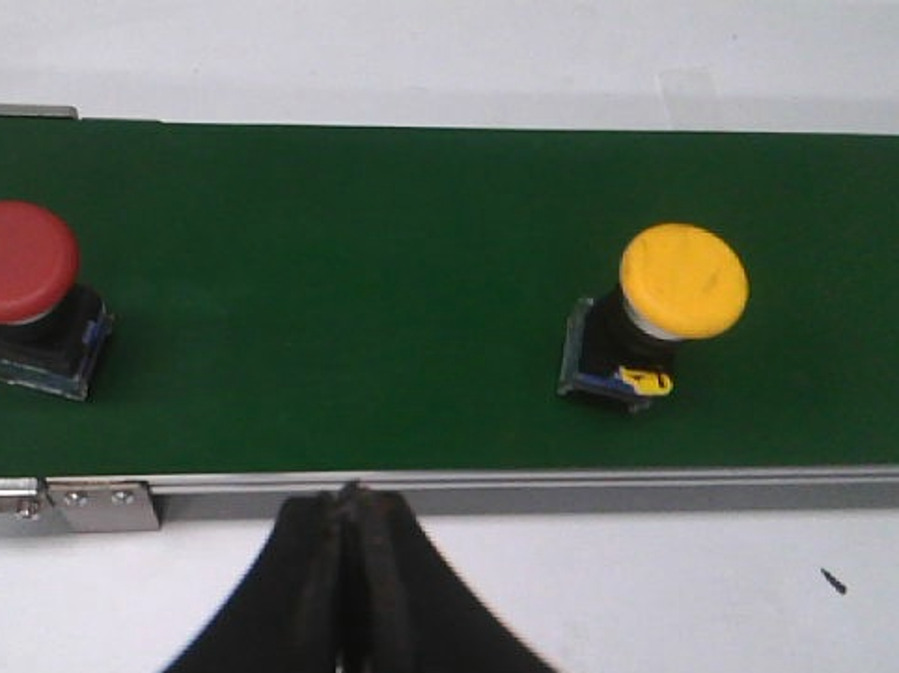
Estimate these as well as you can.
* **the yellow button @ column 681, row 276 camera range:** 28.5 centimetres
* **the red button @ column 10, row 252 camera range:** 27.4 centimetres
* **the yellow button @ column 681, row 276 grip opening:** 4.0 centimetres
